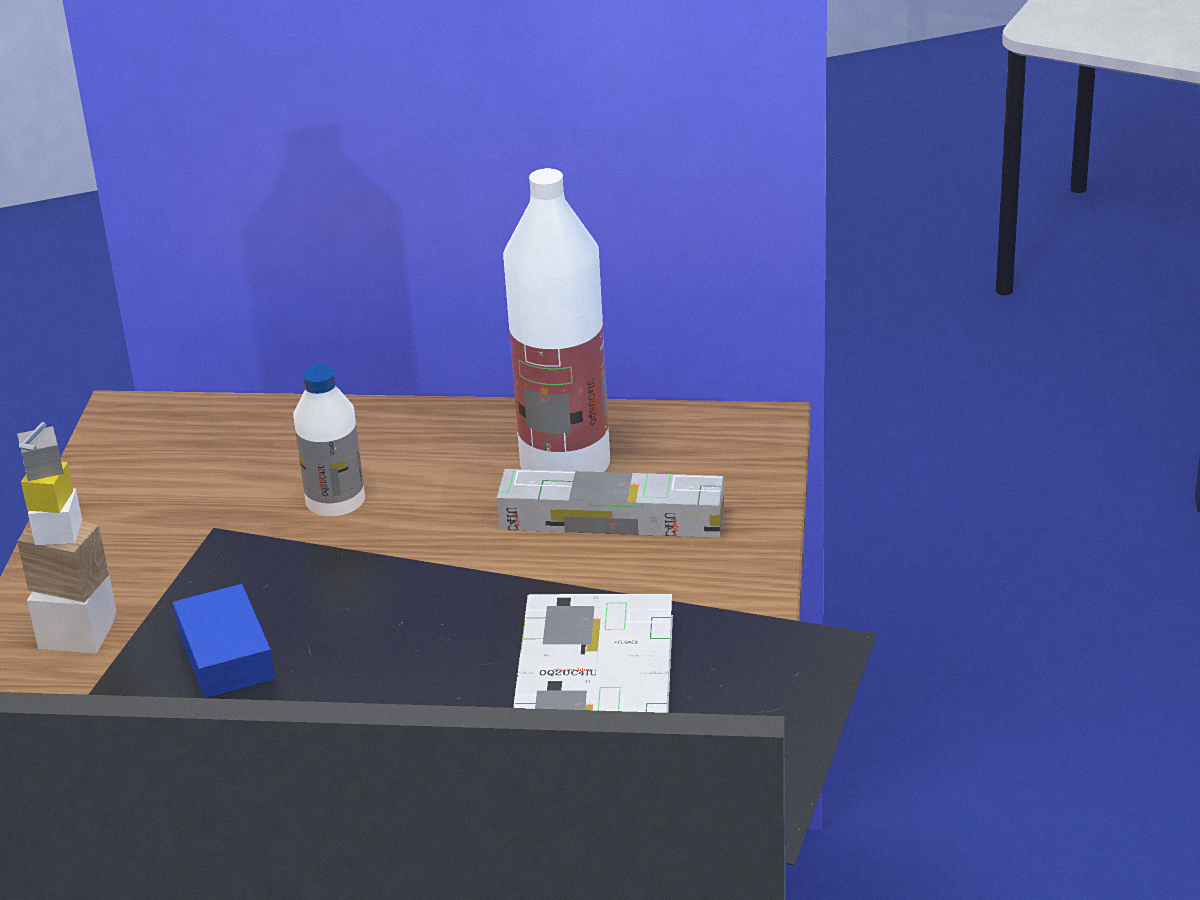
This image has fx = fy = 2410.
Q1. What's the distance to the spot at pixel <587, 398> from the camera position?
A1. Approximately 2.27 m.

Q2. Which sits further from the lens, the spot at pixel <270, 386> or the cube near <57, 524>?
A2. The spot at pixel <270, 386> is deeper.

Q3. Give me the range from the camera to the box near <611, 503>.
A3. Looks like 2.22 m.

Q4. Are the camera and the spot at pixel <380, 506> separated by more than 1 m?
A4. yes

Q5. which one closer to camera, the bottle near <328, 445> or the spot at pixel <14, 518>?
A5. The bottle near <328, 445>, by the look of it.

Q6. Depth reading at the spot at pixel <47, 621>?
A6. Depth: 2.12 m.

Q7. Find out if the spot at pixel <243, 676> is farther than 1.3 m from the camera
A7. yes

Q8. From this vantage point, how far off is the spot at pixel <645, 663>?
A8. The spot at pixel <645, 663> sits about 2.05 m away.

